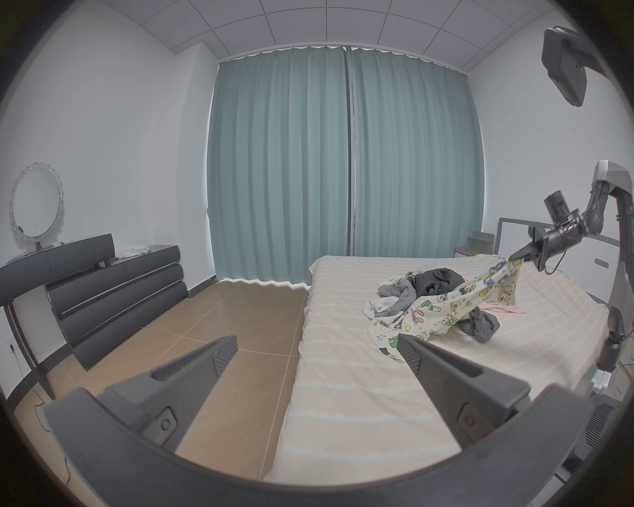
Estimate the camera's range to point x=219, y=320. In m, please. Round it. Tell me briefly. The depth is 1.2m.
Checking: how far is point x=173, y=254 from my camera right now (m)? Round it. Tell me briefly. Around 1.3m.
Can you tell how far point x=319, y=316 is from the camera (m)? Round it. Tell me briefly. I'd estimate 0.6m.
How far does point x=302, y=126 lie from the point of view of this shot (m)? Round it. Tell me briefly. About 1.5m from the camera.
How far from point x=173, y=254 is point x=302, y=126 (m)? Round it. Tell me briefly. The distance is about 1.8m.
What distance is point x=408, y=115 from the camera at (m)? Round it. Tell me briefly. Roughly 1.4m.
